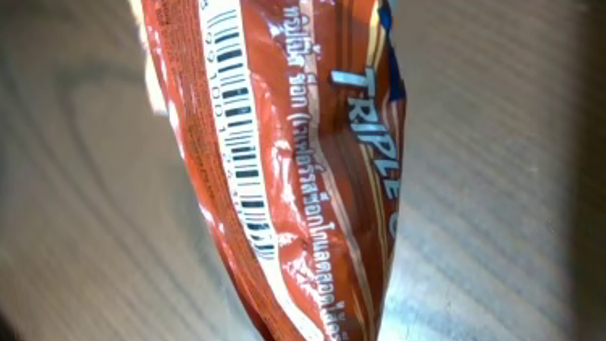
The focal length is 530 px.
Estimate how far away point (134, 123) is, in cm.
27.7
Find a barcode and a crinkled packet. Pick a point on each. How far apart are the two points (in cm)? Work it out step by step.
Barcode: pixel (223, 37), depth: about 7.1 cm
Crinkled packet: pixel (264, 0), depth: about 6.8 cm
Offset in the image plane: about 0.7 cm
Depth offset = 7.1 - 6.8 = 0.3 cm
Total distance = sqrt(offset in the image plane^2 + depth offset^2) = sqrt(0.7^2 + 0.3^2) = 0.8 cm
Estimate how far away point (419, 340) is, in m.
0.21
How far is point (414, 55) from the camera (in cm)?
20.8
